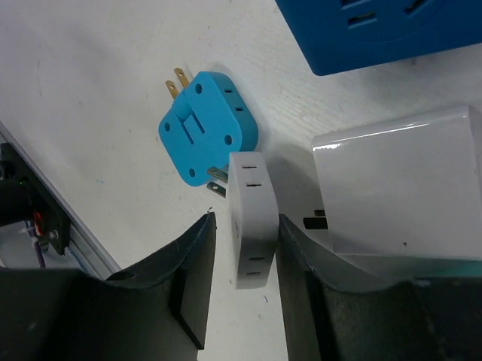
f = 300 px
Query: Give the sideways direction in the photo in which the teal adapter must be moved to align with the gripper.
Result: right
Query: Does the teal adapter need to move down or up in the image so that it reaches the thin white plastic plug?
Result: down
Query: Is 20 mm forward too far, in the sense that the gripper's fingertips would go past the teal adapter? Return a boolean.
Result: False
